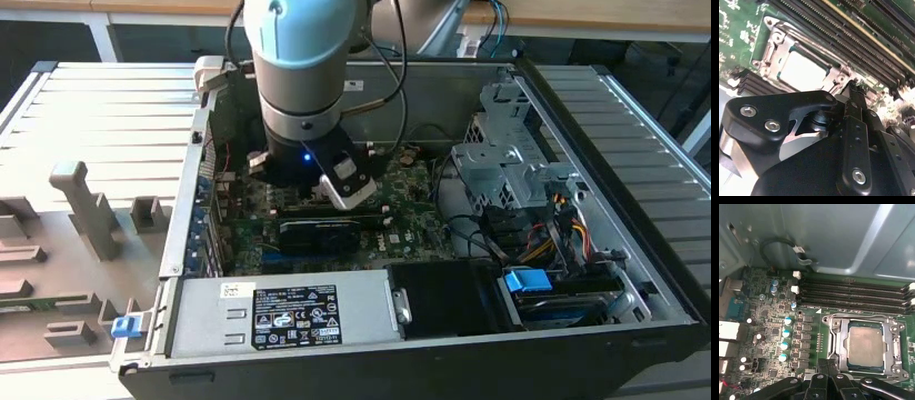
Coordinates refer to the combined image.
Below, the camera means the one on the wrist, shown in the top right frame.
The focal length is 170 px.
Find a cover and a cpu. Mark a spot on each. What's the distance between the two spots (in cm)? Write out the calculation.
Cover: pixel (784, 54), depth ≈ 16.0 cm
Cpu: pixel (801, 68), depth ≈ 16.6 cm
Gap across the image ≈ 1.9 cm
Depth gap = 16.6 - 16.0 = 0.6 cm
Straight-line distance = sqrt(gap across the image^2 + depth gap^2) = sqrt(1.9^2 + 0.6^2) = 2.0 cm
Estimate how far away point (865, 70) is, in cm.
16.0
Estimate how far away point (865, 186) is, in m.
0.059
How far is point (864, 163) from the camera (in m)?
0.068
